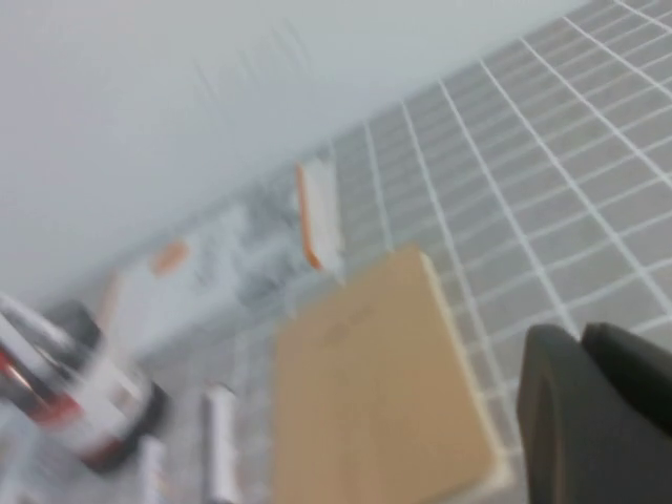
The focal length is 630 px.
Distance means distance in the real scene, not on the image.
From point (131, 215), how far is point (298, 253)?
0.35 meters

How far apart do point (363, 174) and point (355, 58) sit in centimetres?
16.2

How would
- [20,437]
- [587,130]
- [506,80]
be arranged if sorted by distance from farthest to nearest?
[506,80] → [20,437] → [587,130]

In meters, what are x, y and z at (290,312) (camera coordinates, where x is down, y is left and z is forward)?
(0.045, 0.031, 0.532)

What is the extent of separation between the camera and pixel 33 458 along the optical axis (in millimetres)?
556

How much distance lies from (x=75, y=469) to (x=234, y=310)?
188 mm

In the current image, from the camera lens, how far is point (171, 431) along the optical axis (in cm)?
50.4

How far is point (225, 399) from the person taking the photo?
47.4cm

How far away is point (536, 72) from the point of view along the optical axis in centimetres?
62.2

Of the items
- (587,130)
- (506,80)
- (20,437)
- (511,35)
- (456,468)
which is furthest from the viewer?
(511,35)

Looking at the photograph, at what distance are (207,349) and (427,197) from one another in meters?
0.24

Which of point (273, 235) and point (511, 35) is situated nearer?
point (273, 235)

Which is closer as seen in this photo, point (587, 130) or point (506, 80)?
point (587, 130)

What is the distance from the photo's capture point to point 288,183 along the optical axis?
70.7cm

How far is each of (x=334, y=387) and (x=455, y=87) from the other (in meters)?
0.42

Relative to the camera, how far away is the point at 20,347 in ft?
1.61

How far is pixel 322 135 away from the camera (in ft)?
2.57

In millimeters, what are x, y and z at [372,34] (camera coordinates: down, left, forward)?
(-254, -50, 719)

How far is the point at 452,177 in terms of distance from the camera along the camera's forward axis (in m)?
0.55

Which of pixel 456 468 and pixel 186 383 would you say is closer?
pixel 456 468

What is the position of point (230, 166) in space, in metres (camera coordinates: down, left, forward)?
(-0.117, 0.122, 0.799)

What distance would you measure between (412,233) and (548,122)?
149 millimetres

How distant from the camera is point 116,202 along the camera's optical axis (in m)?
0.82
